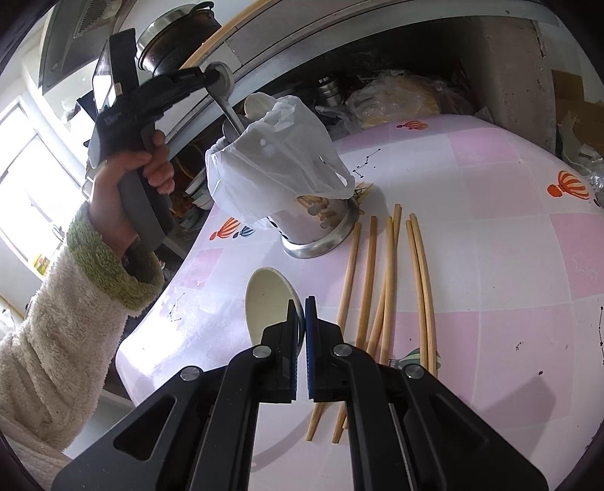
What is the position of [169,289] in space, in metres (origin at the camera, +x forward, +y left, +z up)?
(0.451, 0.287, -0.089)

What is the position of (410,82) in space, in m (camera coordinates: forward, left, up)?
(0.350, -0.234, 0.350)

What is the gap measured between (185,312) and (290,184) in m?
0.297

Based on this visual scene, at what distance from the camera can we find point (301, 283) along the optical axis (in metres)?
0.268

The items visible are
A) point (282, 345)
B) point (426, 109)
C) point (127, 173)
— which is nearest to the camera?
point (282, 345)

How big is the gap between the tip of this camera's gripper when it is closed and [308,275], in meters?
0.140

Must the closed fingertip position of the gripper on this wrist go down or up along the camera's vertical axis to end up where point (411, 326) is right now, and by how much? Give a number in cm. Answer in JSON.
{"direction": "down", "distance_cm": 2.8}

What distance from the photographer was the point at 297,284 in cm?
26.9

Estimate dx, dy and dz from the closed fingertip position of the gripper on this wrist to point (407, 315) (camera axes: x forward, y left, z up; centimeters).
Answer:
(4.8, -9.1, -1.9)

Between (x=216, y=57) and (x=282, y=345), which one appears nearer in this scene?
(x=282, y=345)

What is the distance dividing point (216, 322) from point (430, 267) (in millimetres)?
277

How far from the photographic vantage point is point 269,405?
0.612 feet

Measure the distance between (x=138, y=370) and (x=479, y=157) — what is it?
0.643 m

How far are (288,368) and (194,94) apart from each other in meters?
0.453

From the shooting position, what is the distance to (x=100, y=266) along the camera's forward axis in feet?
0.507

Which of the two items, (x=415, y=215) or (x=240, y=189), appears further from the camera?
(x=415, y=215)

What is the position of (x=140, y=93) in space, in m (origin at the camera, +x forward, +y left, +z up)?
(0.120, 0.126, 0.124)

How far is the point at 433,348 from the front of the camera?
0.143m

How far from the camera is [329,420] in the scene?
0.152 meters

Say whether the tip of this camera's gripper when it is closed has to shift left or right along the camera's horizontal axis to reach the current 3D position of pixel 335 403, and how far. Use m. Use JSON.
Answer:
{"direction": "right", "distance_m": 0.029}

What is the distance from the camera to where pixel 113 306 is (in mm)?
172

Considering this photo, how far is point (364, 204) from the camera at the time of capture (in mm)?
290

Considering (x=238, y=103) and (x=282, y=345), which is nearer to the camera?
(x=282, y=345)

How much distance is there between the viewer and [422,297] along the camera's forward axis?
0.174 metres

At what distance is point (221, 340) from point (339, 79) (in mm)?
797

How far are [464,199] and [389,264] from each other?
0.120 m

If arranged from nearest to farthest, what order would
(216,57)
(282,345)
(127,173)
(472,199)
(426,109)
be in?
(282,345) < (127,173) < (472,199) < (216,57) < (426,109)
